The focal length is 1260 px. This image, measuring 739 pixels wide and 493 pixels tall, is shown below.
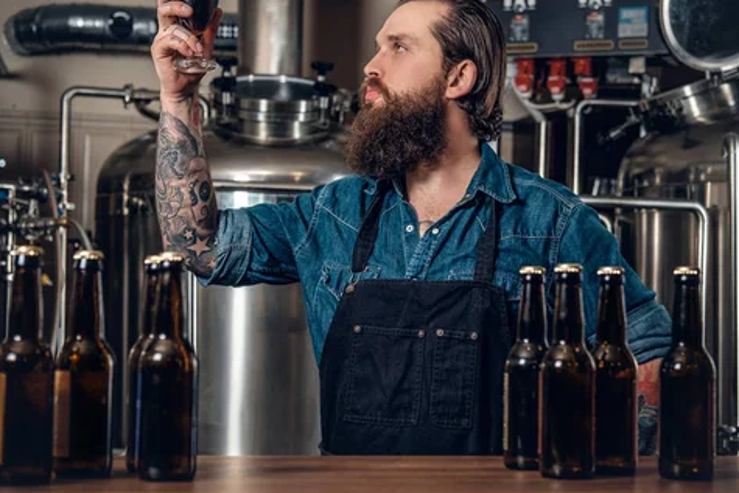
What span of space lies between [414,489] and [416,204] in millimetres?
1143

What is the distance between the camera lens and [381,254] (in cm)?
239

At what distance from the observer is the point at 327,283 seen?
2.40 m

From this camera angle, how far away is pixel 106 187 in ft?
16.0

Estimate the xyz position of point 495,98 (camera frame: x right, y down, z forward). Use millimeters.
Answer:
(264, -310, 2638)

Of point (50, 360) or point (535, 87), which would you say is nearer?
point (50, 360)

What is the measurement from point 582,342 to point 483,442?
0.66 m

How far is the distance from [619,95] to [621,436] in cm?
451

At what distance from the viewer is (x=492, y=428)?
7.26 ft

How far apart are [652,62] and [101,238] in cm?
261

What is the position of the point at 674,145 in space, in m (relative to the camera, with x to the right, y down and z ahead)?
(1.10, -0.36, 4.53)

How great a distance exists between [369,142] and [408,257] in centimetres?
27

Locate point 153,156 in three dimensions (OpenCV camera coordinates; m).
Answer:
(-0.80, -0.33, 4.68)

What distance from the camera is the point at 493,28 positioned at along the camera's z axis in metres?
2.64

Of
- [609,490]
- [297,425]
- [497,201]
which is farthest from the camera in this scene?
[297,425]

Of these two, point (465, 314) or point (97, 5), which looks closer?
point (465, 314)

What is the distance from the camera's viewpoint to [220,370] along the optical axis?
436cm

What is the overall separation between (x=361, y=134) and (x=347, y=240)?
227mm

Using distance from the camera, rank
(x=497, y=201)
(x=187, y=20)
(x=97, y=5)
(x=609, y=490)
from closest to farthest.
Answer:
(x=609, y=490) < (x=187, y=20) < (x=497, y=201) < (x=97, y=5)

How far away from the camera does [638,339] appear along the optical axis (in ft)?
7.50

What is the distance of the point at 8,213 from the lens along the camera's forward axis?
5027 millimetres

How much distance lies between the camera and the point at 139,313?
15.4 ft

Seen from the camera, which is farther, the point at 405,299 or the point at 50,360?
the point at 405,299
